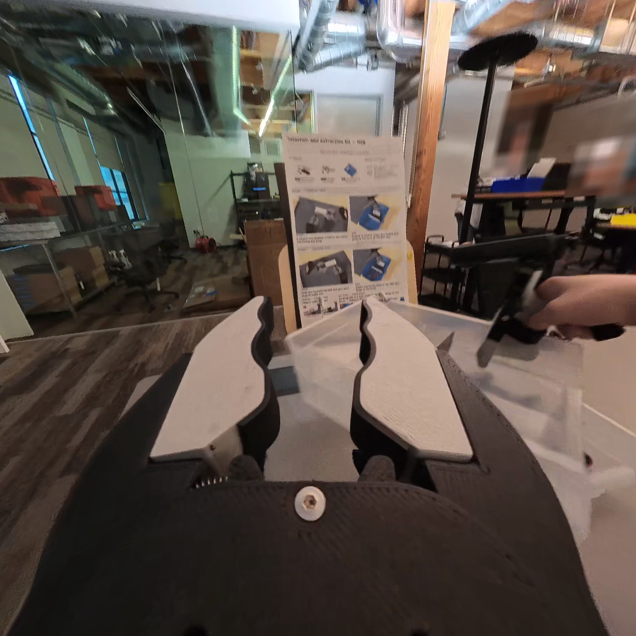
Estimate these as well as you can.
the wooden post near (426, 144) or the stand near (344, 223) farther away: wooden post
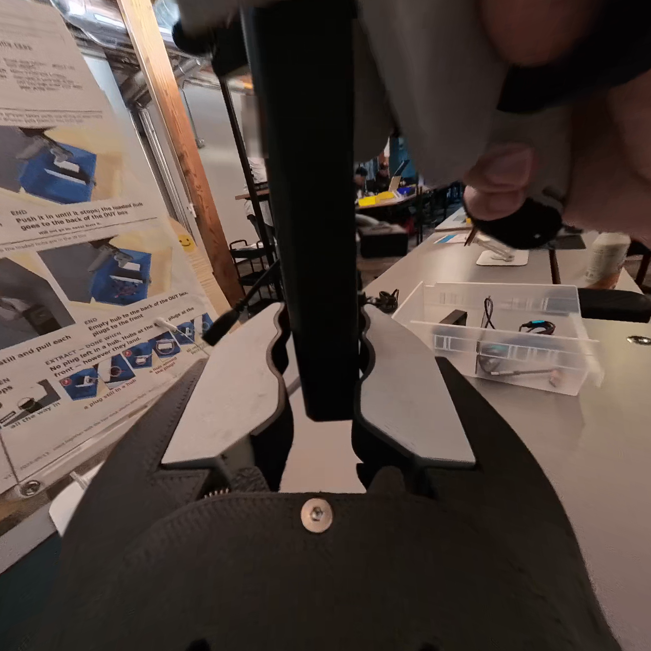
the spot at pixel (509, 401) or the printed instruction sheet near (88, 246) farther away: spot at pixel (509, 401)
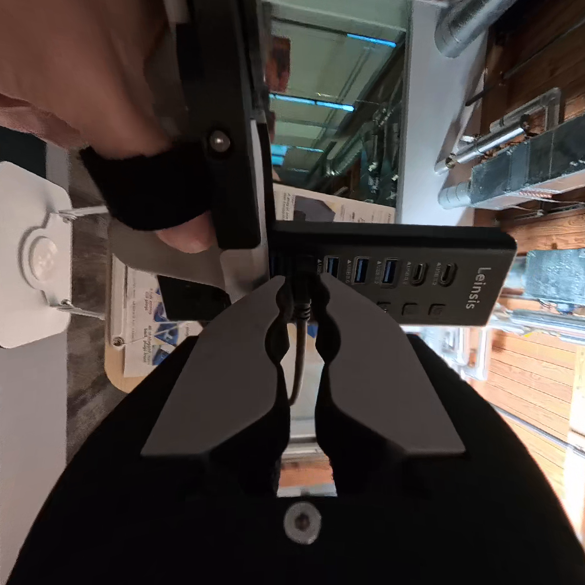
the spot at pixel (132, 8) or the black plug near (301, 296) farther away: black plug near (301, 296)
